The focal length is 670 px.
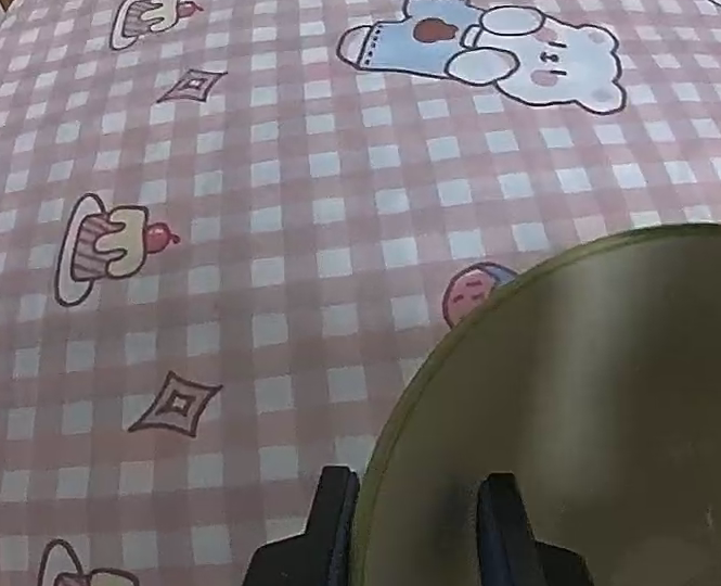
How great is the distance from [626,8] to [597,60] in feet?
0.178

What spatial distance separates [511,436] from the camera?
0.131 meters

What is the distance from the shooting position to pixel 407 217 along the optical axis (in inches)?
9.88

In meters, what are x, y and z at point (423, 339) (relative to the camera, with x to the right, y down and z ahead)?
(0.021, 0.016, 0.224)

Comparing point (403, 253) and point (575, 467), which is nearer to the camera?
point (575, 467)

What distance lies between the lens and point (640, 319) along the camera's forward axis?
5.09 inches

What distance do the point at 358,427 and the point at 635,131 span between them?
17.5 cm

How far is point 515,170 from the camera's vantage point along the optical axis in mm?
259

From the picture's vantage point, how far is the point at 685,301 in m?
0.127

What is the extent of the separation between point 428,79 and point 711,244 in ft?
0.645

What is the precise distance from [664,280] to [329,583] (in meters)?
0.087

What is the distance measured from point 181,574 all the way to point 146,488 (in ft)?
0.101

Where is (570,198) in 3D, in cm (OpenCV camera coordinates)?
(8.2, -3.8, 25.0)

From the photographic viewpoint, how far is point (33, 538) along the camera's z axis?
0.196 meters

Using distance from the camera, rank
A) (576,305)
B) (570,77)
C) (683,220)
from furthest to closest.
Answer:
(570,77), (683,220), (576,305)

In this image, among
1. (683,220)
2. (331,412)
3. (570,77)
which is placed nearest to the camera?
(331,412)

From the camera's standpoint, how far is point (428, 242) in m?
0.244

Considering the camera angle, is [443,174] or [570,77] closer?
[443,174]

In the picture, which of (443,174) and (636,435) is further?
(443,174)

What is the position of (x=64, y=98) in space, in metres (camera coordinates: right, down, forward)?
(-0.153, -0.100, 0.309)

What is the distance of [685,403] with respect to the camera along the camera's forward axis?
13.6 cm

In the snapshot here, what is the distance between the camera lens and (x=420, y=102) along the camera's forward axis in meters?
0.283

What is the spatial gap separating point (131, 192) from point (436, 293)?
0.136 metres
